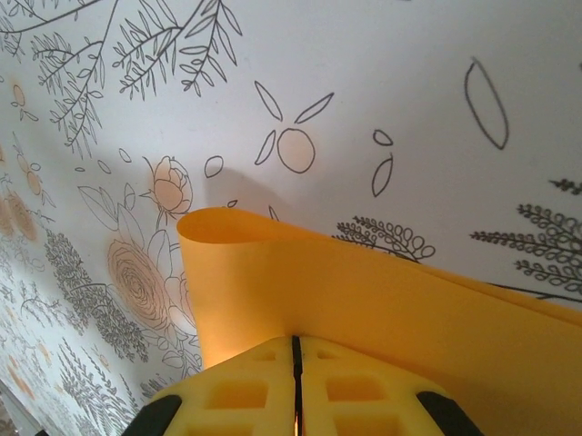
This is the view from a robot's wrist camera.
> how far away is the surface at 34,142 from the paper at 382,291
15.4 cm
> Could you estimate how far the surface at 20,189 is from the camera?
17.7 cm
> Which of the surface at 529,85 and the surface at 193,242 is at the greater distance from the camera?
the surface at 193,242
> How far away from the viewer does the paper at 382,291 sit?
7.1 cm
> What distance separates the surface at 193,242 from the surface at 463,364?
6.6 cm
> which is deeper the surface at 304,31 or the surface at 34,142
the surface at 34,142
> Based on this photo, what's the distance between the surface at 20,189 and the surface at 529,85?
21.3 cm
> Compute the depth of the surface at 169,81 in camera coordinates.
8.7 cm
